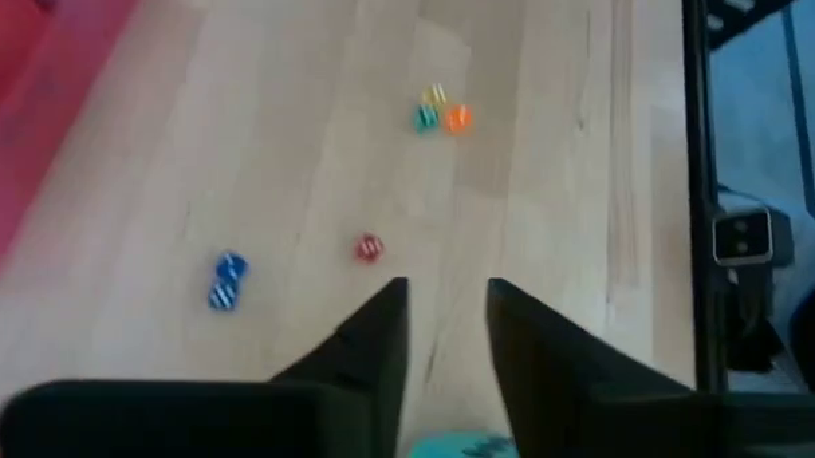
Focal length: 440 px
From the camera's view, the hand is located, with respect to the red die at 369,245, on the right.
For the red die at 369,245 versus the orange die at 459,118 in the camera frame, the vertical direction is down.
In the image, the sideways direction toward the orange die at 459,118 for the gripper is right.
